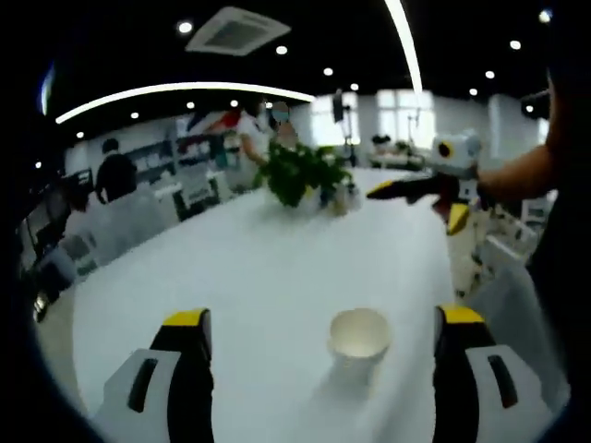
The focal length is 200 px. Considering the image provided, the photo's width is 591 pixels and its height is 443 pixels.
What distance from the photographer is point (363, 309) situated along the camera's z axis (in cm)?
22.7

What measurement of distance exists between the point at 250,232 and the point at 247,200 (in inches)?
19.37

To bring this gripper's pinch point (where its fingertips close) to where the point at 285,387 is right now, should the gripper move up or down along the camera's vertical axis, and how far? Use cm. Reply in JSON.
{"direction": "down", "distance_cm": 18.6}

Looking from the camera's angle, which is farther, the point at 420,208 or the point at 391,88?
the point at 391,88

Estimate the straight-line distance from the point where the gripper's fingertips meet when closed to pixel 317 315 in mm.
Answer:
259

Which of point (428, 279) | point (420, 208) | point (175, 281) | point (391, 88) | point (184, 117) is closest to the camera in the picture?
point (428, 279)

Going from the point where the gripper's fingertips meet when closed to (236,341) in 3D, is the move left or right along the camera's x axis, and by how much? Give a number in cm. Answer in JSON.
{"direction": "left", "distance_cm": 14.0}

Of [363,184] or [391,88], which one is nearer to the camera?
[363,184]

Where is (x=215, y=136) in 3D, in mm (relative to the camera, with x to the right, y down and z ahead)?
(-2804, -2560, 4594)

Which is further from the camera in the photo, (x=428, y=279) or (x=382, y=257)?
(x=382, y=257)

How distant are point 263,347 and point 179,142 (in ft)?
17.725

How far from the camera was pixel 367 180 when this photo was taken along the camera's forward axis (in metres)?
1.390

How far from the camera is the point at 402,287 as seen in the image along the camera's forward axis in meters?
0.394

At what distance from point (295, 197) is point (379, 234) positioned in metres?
0.345

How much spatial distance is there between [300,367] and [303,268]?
27.4 centimetres

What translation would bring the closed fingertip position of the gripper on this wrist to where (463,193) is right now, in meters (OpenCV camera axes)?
(0.201, -0.096, 0.083)

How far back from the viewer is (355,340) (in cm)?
19.0

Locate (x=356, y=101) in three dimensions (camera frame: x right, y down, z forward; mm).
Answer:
(1177, -3564, 4653)

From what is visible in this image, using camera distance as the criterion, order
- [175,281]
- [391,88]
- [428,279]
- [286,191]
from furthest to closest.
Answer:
[391,88]
[286,191]
[175,281]
[428,279]

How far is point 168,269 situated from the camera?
0.504 meters

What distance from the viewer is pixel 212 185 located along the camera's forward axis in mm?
2633

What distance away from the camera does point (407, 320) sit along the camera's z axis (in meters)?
0.309

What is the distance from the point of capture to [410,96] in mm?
3882

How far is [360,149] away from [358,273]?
5.330m

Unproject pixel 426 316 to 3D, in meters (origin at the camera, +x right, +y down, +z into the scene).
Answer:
(0.214, 0.172, 0.308)

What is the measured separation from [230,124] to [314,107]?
2586 millimetres

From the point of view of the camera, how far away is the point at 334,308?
36.5cm
